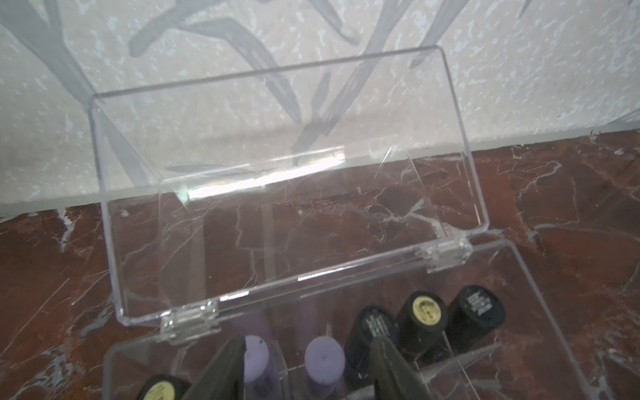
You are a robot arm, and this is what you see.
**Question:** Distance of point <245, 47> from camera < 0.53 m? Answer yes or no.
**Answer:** yes

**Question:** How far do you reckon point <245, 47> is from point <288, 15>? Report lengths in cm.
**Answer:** 4.9 cm

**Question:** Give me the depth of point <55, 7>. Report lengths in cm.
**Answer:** 19.8 cm

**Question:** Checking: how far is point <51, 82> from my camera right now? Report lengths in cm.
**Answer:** 22.9 cm

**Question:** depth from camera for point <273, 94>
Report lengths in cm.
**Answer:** 28.1 cm

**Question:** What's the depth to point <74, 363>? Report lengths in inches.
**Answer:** 6.8 in

